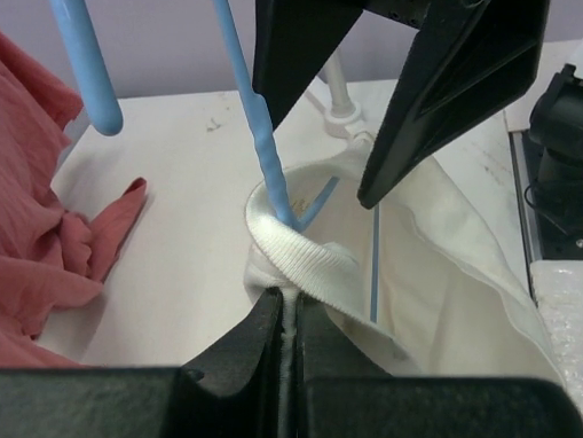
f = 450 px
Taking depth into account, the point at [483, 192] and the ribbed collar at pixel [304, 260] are 18.5 in apart.
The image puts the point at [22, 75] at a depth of 23.7 in.
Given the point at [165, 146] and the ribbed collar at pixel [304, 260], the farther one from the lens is the point at [165, 146].
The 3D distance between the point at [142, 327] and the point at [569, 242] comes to 19.1 in.
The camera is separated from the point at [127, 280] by 22.6 in.
